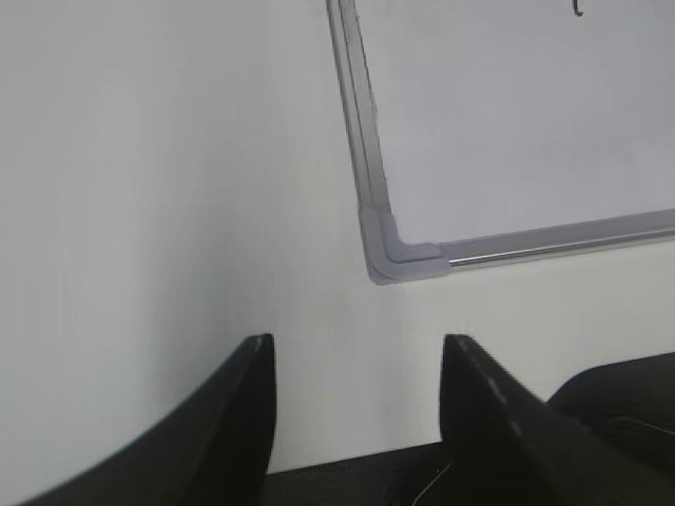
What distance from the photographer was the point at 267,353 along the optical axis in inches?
4.41

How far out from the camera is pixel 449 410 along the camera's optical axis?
11.0 centimetres

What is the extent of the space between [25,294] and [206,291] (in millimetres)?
113

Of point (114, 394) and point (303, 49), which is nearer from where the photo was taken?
point (114, 394)

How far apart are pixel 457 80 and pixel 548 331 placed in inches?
6.74

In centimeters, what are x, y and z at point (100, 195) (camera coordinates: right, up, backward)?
(-15.5, 2.6, -34.2)

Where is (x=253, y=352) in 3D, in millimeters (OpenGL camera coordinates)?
(-17, -24, -107)

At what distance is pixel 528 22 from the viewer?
0.357 m

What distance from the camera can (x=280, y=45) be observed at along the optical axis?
1.201 ft

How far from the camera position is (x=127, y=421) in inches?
11.93

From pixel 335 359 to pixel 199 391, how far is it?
0.724 ft

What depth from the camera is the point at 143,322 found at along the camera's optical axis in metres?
0.318

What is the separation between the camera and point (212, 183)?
1.118 ft

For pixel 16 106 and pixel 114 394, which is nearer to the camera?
pixel 114 394

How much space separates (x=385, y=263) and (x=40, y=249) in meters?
0.219

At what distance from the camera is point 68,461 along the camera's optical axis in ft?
0.978

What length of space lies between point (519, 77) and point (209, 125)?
0.210m

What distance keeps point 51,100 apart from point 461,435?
1.208 ft

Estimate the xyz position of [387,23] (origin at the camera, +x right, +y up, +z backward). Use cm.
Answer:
(3.5, 14.8, -36.3)

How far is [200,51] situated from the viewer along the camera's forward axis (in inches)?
14.50

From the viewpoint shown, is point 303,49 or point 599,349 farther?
point 303,49
